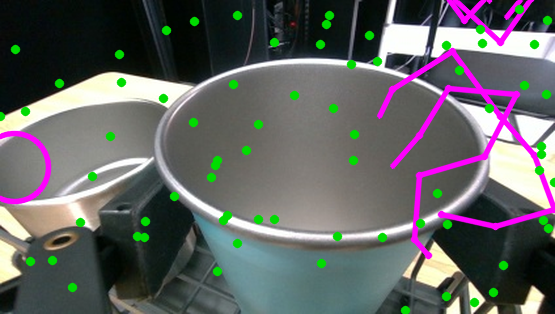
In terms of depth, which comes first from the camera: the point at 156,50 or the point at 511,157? The point at 511,157.
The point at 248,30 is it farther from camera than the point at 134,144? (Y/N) Y.
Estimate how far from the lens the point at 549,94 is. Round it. Around 0.74 meters.
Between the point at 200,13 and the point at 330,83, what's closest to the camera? The point at 330,83.
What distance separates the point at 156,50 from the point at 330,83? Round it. Around 1.33 meters.
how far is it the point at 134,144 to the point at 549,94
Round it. Around 1.00 meters.
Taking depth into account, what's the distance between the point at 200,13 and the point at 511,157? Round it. Around 1.24 meters.
